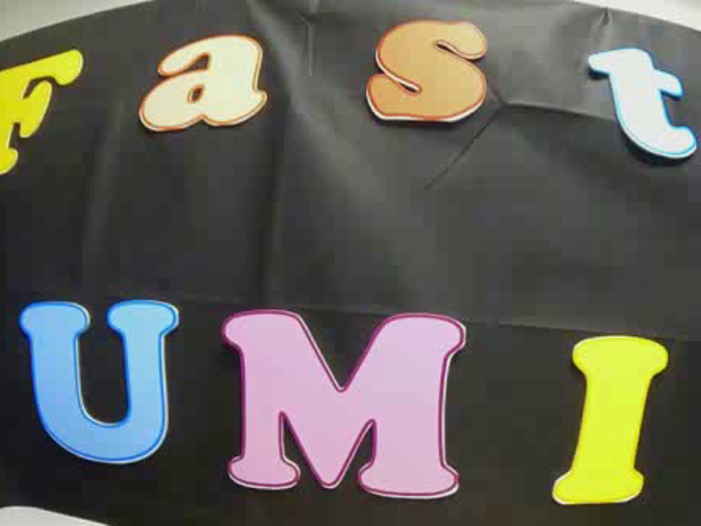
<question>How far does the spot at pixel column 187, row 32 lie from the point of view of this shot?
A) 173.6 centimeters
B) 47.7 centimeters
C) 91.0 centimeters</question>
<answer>C)</answer>
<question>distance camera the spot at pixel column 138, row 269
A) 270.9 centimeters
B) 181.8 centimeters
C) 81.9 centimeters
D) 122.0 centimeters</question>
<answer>C)</answer>
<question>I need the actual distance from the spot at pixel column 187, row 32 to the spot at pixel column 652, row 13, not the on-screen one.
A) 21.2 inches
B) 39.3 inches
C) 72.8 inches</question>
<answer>B)</answer>
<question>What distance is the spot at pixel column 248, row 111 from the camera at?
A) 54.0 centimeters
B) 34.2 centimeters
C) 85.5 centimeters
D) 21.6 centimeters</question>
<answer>C)</answer>
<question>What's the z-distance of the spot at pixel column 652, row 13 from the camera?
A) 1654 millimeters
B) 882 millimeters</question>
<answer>B)</answer>
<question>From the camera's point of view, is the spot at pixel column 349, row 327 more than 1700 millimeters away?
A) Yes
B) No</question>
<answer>B)</answer>
